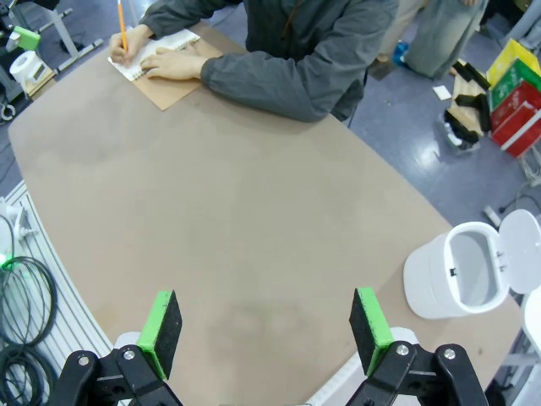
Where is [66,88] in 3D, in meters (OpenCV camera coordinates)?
(-0.525, -0.312, 0.619)

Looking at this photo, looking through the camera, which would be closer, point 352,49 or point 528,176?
point 352,49

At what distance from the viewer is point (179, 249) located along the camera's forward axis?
0.495 meters

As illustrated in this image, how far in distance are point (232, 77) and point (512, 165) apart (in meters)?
2.145

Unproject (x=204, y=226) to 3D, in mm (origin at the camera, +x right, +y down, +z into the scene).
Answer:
(-114, 27, 511)

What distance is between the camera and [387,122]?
1.728m

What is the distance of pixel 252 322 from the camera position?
0.458 metres

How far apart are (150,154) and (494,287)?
2.132ft

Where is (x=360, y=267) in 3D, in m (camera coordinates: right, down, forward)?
(0.150, 0.097, 0.497)

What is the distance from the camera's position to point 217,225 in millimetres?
513

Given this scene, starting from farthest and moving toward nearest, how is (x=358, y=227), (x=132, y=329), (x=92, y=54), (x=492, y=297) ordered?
(x=92, y=54) → (x=358, y=227) → (x=132, y=329) → (x=492, y=297)

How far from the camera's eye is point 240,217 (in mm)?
520

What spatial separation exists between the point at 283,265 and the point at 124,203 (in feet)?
1.005

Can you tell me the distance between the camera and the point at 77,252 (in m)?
0.480

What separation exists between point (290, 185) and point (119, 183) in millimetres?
321

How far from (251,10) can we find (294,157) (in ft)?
1.399

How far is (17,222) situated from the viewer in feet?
1.968

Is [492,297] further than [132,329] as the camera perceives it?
No

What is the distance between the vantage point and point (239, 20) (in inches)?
77.76

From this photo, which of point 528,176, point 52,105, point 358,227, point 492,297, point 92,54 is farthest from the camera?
point 92,54

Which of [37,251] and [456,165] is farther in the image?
[456,165]

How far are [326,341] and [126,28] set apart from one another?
259.0 cm

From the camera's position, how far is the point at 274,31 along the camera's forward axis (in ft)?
2.163
